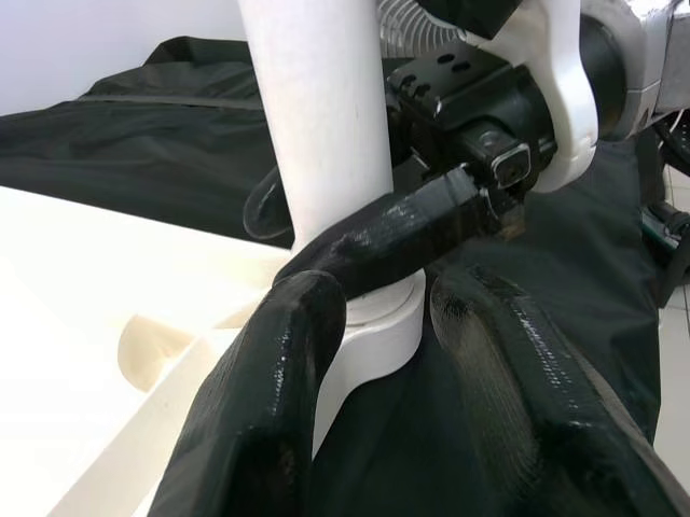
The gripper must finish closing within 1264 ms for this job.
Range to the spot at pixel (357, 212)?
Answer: Roughly 12.9 cm
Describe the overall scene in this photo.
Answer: A smooth white post rises from a rounded white base, with a black mechanical gripper on a white and grey arm reaching in from the upper right. Dark finger-like parts extend in from the bottom edge. Black sheet-like material lies behind the post, and a bright white surface with a rounded recess is on the left.
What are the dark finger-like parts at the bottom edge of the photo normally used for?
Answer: Gripping and holding objects
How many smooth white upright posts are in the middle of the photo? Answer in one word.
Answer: One
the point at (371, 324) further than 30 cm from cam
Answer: No
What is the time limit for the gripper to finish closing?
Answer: 1264 ms
